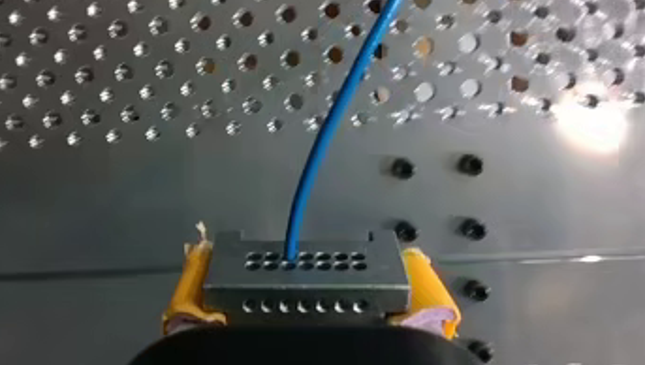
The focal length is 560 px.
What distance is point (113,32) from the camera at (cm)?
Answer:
26.5
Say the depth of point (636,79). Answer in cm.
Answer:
25.2
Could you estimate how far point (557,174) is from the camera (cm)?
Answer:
26.0
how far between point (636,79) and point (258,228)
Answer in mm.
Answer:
181
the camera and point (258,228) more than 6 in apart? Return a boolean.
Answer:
true
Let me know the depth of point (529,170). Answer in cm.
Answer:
26.1
